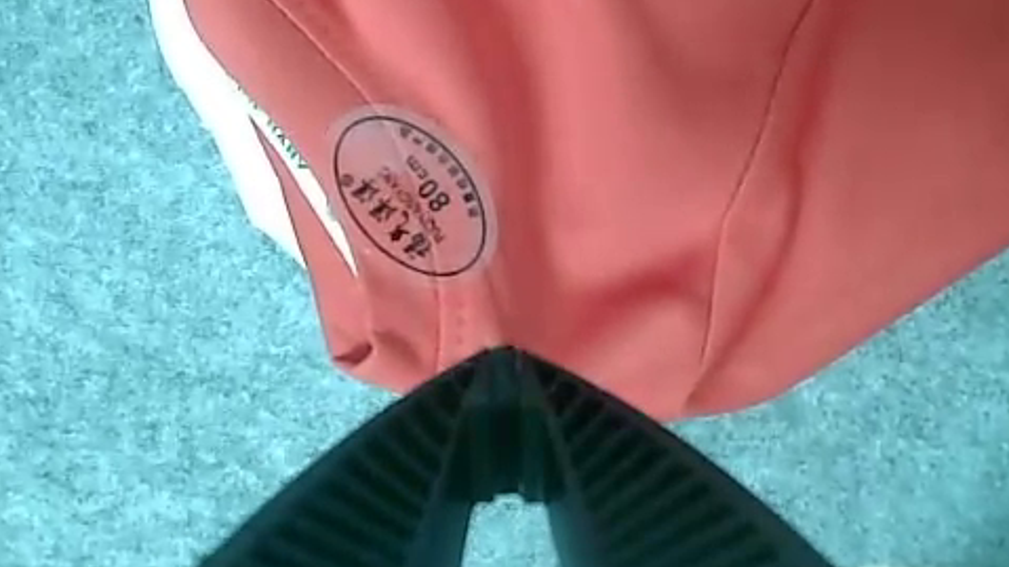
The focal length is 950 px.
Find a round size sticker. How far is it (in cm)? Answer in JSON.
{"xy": [411, 190], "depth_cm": 17.3}
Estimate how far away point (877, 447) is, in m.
0.228
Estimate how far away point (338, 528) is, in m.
0.095
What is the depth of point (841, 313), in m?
0.206
